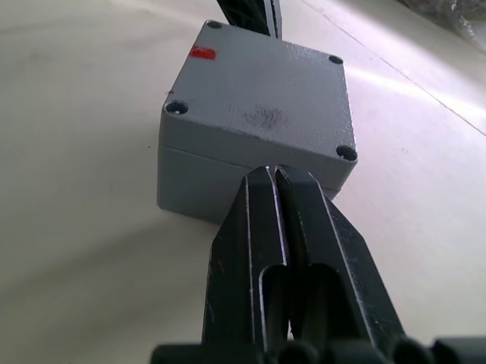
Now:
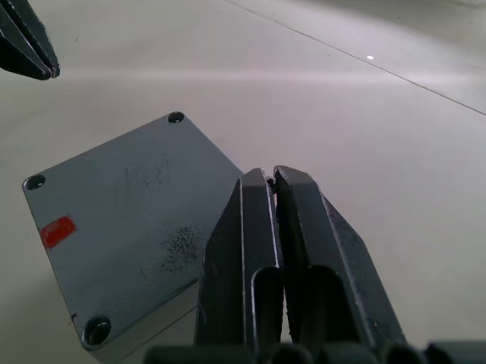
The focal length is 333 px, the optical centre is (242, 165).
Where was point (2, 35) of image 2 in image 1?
out of view
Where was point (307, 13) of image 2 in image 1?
[353, 18]
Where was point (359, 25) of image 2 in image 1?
[397, 43]
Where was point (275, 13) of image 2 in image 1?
[324, 8]
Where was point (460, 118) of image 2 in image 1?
[479, 143]
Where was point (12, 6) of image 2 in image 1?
moved
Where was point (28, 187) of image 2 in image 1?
moved
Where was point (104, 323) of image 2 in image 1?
moved
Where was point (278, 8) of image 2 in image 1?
[327, 6]
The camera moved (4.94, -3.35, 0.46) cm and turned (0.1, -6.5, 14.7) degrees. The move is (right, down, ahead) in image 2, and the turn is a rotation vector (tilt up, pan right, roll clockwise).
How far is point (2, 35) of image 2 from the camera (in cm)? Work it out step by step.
Match in image 1: out of view, so can't triangulate
Depth by eye ≈ 12.5 cm
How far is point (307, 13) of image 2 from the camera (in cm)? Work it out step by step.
Match in image 1: (353, 18)
Lens distortion: small
Without the rotation = (353, 18) rotated by (-0.1, 6.5, -14.7) degrees = (353, -16)
Disparity in x = 353 − 307 = 46 px
Pixels from centre = 353 − 242 = 111 px
Depth = (focal length × move right − pixels from centre × move ahead) ÷ disparity = (333 × 4.94 − 111 × 0.46) ÷ 46 = (1645.02 − 51.06) ÷ 46 = 1593.96 ÷ 46 = 34.7 cm
